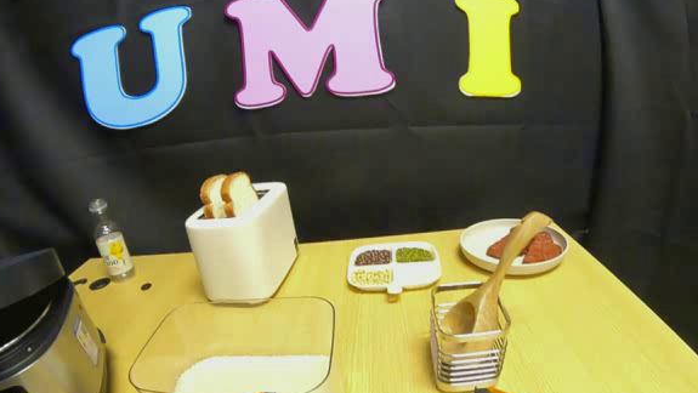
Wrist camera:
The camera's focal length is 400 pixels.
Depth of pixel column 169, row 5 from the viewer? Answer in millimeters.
739 mm.
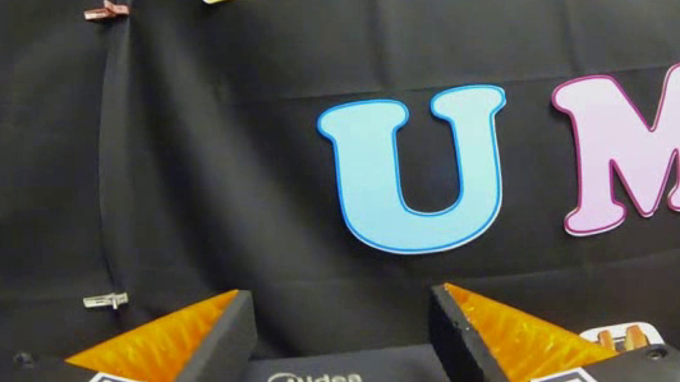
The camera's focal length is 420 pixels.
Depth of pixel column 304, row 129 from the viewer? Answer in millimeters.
746 mm.
